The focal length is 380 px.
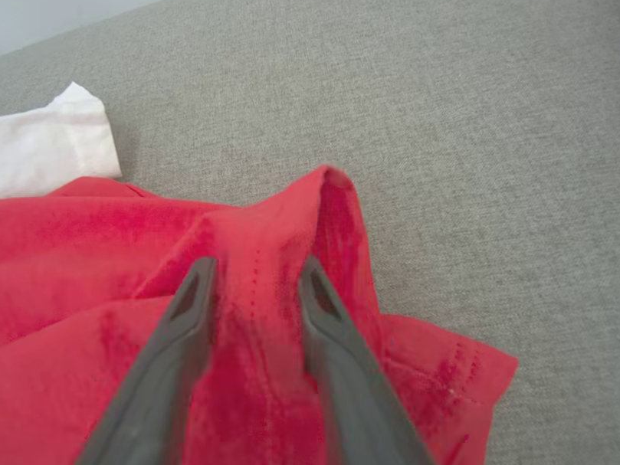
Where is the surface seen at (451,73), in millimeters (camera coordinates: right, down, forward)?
(68, -77, 193)

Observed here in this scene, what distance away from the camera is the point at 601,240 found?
144 millimetres

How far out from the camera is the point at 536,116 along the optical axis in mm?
173

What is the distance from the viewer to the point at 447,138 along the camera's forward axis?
0.570 feet

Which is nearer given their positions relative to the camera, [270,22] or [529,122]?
[529,122]

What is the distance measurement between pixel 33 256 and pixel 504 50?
0.242 m

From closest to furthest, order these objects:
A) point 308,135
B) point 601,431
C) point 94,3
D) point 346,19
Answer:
point 601,431 → point 308,135 → point 346,19 → point 94,3

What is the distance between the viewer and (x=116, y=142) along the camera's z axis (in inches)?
8.13

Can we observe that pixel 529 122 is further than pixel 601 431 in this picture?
Yes

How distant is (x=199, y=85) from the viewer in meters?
0.221

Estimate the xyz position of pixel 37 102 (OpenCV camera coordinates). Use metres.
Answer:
(-0.190, -0.092, 0.245)

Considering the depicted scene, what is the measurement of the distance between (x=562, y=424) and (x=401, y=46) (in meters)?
0.185

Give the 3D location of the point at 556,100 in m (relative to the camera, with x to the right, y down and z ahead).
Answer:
(0.107, -0.057, 0.176)

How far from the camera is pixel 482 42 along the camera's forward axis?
0.201 meters

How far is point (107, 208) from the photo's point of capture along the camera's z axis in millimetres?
160

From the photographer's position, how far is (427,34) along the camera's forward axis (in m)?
0.211

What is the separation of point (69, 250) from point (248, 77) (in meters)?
0.135

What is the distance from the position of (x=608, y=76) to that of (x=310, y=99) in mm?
133

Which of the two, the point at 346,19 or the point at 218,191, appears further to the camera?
the point at 346,19

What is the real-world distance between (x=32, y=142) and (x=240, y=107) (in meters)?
0.106

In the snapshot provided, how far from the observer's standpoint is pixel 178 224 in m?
0.158

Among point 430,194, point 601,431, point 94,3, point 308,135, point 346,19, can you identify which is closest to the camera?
point 601,431

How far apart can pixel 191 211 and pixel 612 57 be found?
0.666 ft
